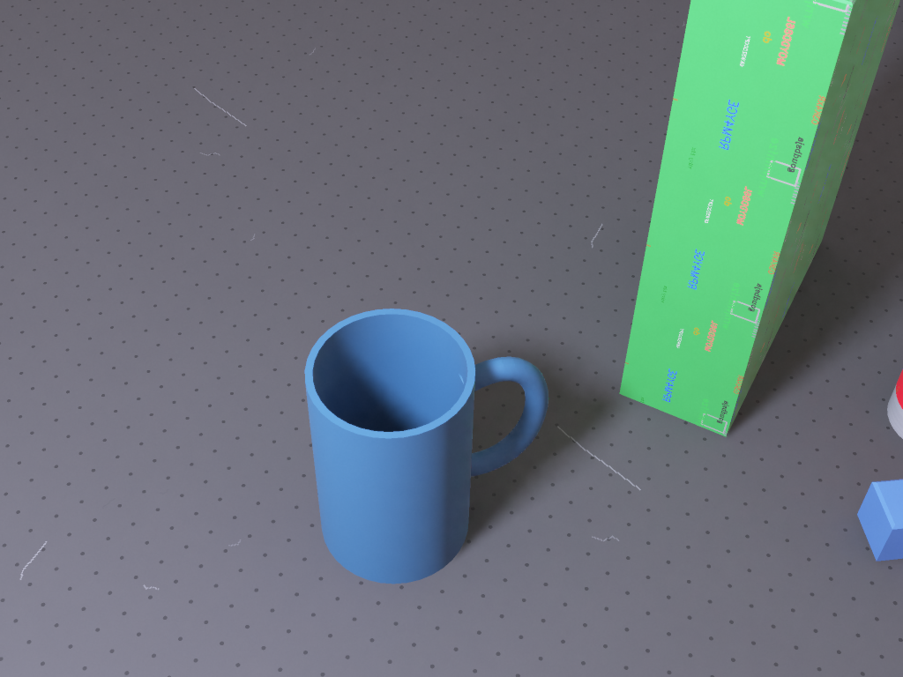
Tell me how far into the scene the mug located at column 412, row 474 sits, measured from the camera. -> 47.3 cm
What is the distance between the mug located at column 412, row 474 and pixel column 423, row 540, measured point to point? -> 4.9 cm
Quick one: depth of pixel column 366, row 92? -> 76.0 cm
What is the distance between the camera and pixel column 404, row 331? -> 50.3 cm
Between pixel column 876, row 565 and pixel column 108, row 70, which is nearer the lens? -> pixel column 876, row 565
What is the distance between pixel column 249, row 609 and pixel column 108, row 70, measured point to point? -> 39.7 cm
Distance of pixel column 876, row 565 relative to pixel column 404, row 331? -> 23.1 cm
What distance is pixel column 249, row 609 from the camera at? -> 52.1 cm
